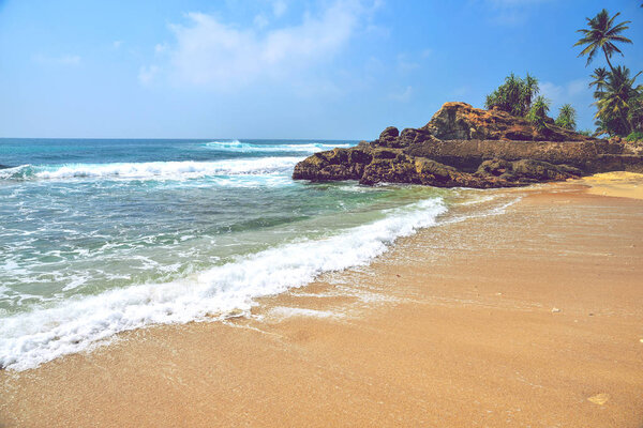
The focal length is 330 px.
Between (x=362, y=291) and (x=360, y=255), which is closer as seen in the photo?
(x=362, y=291)

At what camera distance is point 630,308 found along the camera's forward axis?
3.45m

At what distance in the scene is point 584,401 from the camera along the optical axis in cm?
211

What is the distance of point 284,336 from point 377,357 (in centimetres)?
89

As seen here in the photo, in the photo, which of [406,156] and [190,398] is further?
[406,156]

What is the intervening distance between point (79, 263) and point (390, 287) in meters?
4.85

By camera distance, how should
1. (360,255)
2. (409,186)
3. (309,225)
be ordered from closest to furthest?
(360,255) < (309,225) < (409,186)

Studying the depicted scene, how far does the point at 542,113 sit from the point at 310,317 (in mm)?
29867

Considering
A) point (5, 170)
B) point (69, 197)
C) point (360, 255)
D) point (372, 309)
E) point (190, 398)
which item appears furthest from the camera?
point (5, 170)

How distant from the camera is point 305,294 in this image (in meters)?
4.06

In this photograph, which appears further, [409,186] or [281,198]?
[409,186]

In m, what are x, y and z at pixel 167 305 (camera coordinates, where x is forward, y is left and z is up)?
(3.62, 1.70, -1.01)

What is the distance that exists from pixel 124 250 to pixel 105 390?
4144 mm

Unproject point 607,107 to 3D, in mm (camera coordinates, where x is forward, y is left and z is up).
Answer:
(30125, -26246, 9799)

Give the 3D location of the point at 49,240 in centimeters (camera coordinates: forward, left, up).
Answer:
(664, 550, -53)

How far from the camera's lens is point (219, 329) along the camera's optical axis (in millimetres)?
3215

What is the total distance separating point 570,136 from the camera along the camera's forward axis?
858 inches

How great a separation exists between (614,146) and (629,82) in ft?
57.1

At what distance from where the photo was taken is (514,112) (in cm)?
2952

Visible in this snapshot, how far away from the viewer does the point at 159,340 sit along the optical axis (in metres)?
3.01

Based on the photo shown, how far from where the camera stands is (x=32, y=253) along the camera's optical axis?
5.80m

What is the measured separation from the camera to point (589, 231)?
6879mm

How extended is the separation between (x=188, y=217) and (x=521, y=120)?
896 inches
